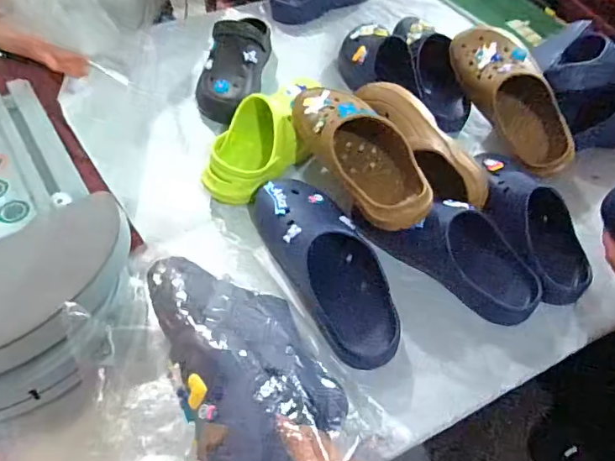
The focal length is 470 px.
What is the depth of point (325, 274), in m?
0.598
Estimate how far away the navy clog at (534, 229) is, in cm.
70.0
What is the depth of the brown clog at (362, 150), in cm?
68.9
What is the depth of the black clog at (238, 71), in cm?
86.7
